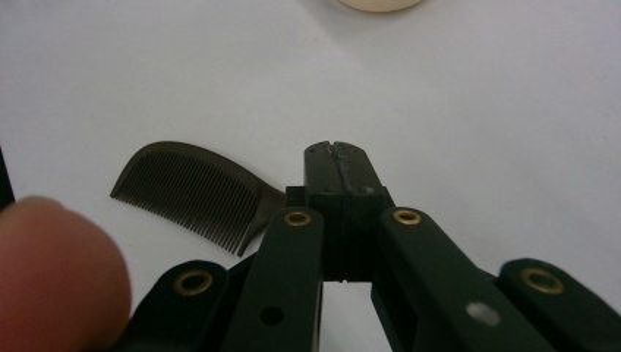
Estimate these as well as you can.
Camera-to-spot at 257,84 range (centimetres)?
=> 24.0 centimeters
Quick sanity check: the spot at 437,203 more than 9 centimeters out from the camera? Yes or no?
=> yes
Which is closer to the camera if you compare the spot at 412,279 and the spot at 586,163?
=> the spot at 412,279
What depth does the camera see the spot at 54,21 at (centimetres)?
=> 29.0 centimeters
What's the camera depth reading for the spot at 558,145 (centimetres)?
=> 19.7 centimeters
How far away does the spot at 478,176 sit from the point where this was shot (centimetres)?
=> 19.4 centimeters
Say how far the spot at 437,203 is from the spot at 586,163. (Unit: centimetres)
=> 9.4 centimeters
